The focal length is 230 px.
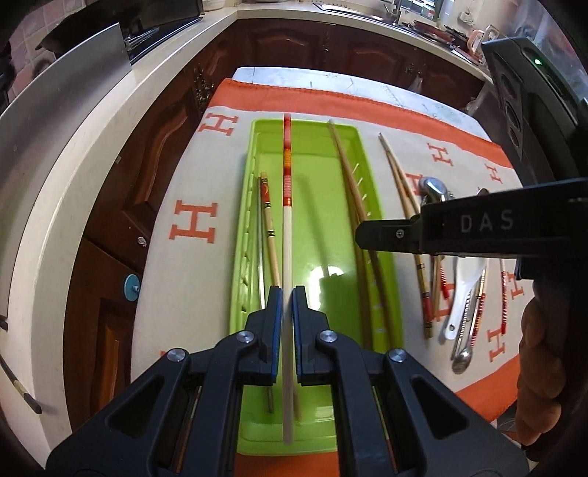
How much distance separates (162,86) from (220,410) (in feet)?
1.145

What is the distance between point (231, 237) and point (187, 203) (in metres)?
0.062

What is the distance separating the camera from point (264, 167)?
245mm

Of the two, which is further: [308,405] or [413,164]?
[413,164]

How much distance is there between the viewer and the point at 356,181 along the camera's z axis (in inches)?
8.83

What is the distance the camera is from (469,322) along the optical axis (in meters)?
0.179

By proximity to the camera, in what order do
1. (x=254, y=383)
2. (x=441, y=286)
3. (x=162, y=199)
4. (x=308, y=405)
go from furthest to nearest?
(x=162, y=199) → (x=441, y=286) → (x=308, y=405) → (x=254, y=383)

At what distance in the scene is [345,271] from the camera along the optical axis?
0.651 feet

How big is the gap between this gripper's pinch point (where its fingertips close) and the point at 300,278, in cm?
6.3

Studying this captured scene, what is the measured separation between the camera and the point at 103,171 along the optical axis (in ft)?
0.514

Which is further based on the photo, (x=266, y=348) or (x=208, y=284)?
(x=208, y=284)

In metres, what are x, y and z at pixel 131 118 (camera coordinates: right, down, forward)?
(-0.176, -0.125, 0.184)

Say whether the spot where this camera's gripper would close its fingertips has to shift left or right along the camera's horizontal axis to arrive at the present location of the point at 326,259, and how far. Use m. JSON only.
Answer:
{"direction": "right", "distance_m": 0.034}

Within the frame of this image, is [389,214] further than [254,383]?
Yes

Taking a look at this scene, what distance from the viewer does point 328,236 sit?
0.213 meters

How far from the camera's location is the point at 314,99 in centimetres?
32.5

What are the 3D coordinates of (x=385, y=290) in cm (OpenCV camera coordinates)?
(7.4, 4.6, 15.8)

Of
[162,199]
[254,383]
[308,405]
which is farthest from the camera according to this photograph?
[162,199]

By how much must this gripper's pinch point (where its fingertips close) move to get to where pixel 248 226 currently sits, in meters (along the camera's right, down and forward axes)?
(-0.032, -0.038, 0.051)

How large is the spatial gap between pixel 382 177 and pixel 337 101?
0.170 meters

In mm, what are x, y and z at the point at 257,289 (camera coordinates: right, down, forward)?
(-26, 49, 183)

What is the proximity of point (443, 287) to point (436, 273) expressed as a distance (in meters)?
0.019

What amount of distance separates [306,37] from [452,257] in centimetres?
82.0

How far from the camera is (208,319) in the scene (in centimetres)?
16.9

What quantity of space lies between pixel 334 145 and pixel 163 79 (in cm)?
25.5

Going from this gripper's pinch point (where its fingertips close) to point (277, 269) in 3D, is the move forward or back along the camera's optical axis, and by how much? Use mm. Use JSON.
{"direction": "forward", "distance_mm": 60}

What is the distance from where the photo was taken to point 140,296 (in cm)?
16.8
